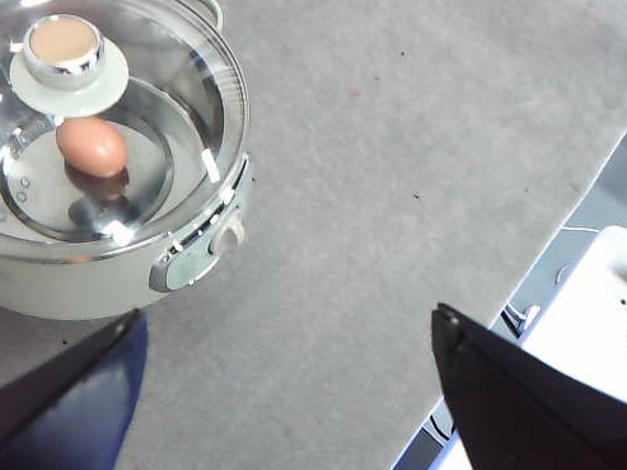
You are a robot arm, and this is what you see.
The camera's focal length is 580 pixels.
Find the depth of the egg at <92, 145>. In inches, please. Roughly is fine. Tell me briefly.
Close to 17 in.
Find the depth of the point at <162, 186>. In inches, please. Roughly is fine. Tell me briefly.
Close to 19 in.
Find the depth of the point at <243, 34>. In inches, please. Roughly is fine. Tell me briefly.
Close to 24 in.
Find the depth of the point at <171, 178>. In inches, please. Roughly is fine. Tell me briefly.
Close to 19 in.
